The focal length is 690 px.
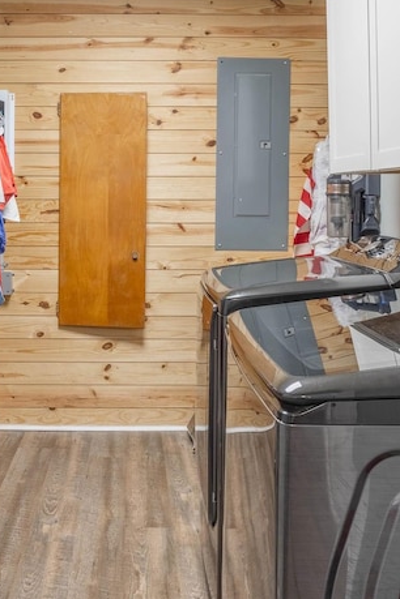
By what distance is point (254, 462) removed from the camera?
1.32m

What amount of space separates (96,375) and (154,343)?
0.35 m

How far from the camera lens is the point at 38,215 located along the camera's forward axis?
3.56 metres

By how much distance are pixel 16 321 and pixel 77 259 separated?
47 centimetres

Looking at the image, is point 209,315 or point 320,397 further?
point 209,315

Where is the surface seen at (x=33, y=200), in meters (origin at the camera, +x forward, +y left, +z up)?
(3.55, 0.88, 0.53)

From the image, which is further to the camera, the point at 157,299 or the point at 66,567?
the point at 157,299

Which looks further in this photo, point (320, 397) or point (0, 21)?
point (0, 21)

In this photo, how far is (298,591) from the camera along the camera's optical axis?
114 cm

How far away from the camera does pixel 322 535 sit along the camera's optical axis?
1.13 meters

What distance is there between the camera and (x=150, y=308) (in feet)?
12.1

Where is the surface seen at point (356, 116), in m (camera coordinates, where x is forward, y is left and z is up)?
(2.18, -0.49, 0.58)

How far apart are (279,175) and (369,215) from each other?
108 centimetres

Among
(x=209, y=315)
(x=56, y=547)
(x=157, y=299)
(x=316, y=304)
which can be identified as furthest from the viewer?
(x=157, y=299)

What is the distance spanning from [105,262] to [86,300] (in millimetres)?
222

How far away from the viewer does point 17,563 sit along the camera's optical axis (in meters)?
2.43

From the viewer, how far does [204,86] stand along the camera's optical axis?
3.54 m

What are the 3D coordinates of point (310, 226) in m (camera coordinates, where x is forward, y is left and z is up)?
(3.22, -0.50, 0.35)

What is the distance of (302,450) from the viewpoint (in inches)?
44.0

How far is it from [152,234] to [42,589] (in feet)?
6.04

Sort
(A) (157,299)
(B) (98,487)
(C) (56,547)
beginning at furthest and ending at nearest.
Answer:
(A) (157,299) → (B) (98,487) → (C) (56,547)

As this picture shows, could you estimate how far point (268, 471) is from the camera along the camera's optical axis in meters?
1.19

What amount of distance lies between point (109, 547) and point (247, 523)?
4.31ft
